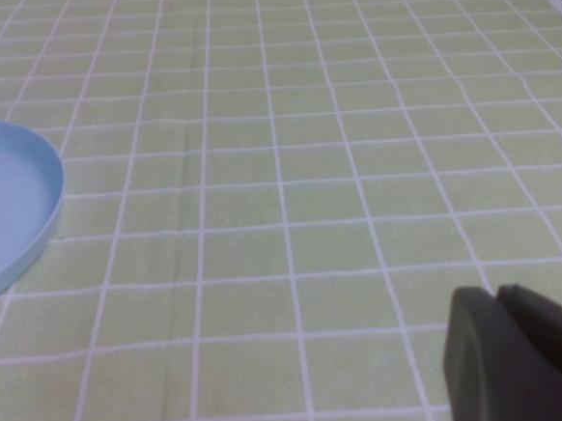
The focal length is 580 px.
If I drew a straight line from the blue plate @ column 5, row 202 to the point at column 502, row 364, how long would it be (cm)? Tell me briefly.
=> About 35.3 centimeters.
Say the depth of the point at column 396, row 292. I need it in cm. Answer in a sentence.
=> It's roughly 31.2 centimeters from the lens.
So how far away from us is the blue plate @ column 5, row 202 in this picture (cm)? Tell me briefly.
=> Around 37.2 centimeters.
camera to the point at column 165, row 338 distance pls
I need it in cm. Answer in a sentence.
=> Its depth is about 29.0 centimeters.
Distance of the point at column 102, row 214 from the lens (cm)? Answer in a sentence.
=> I'd say 36.5 centimeters.
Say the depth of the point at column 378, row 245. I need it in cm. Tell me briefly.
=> Roughly 33.9 centimeters.
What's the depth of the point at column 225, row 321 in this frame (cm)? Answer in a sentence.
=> The depth is 29.8 centimeters.
